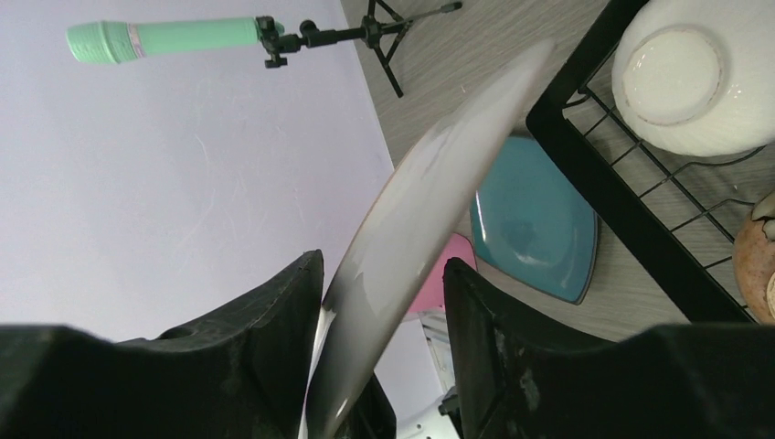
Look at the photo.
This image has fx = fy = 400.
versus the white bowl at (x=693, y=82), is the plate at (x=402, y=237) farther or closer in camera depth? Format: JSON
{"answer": "closer"}
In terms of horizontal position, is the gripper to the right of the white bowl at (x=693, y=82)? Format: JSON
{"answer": false}
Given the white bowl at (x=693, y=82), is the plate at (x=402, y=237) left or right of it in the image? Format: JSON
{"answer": "left"}
